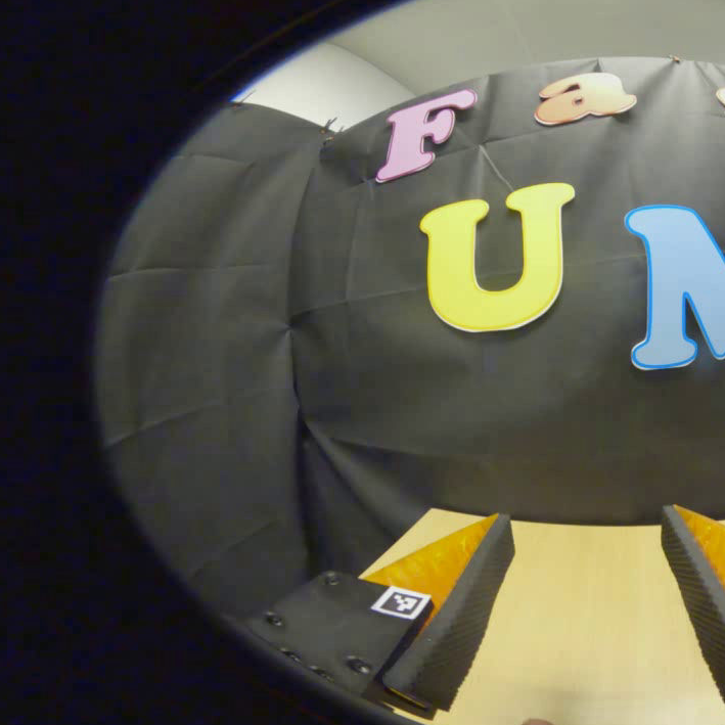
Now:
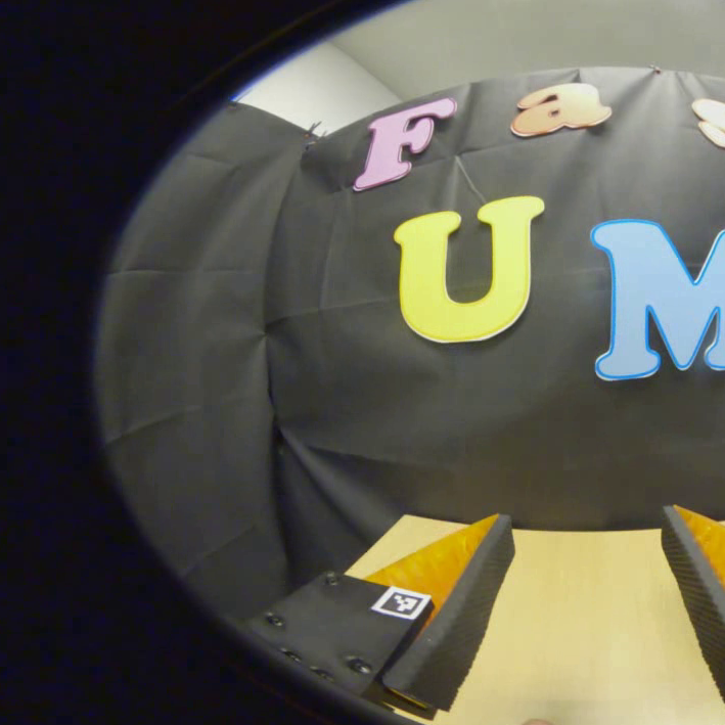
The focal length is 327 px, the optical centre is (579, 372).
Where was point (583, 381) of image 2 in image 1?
[618, 371]
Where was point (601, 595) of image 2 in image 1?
[634, 592]
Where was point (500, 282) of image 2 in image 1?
[532, 269]
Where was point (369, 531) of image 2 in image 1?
[395, 525]
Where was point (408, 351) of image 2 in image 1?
[437, 341]
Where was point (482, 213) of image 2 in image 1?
[510, 200]
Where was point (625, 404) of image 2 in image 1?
[662, 394]
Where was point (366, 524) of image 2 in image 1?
[392, 518]
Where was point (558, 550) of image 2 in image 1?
[588, 545]
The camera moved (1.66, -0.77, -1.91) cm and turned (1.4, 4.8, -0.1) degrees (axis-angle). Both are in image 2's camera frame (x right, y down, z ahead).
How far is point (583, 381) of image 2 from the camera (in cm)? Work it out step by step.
In image 1: (618, 371)
Lens distortion: small
Without the rotation = (618, 371) rotated by (-1.4, -4.8, 0.1) degrees = (590, 379)
Shift in x = 590 - 583 = 7 px, too small to triangulate
Estimated depth ~ 64.1 cm
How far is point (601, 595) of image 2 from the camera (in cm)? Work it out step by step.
In image 1: (634, 592)
Lens distortion: too large to triangulate
Estimated depth ~ 44.9 cm
